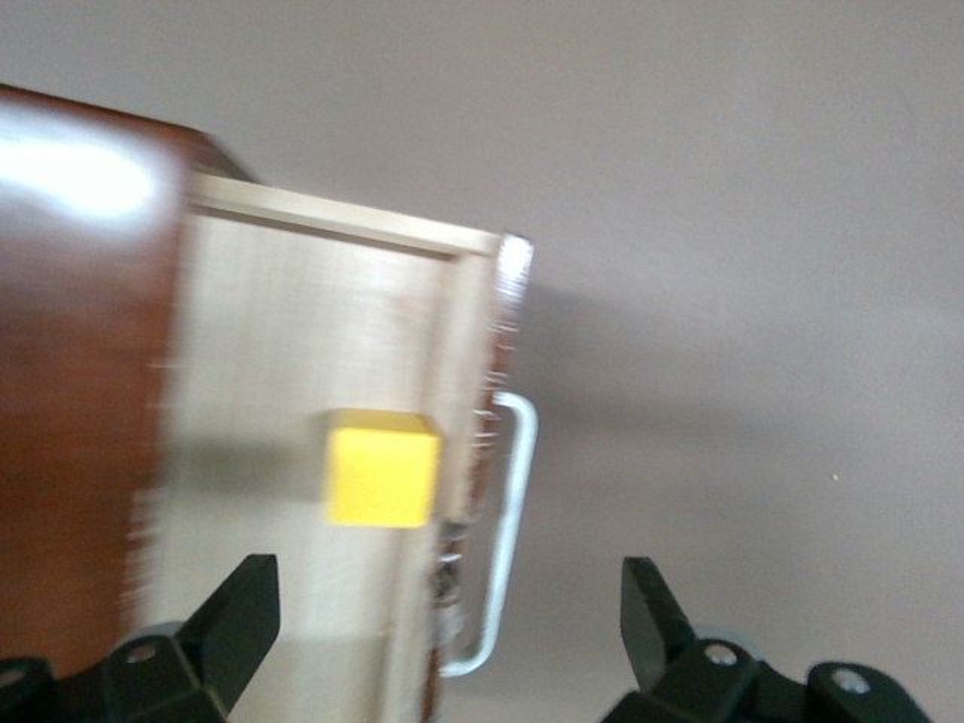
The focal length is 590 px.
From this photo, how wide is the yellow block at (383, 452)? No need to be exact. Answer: Approximately 5 centimeters
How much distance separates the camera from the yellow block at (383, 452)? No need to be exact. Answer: Approximately 27 centimeters
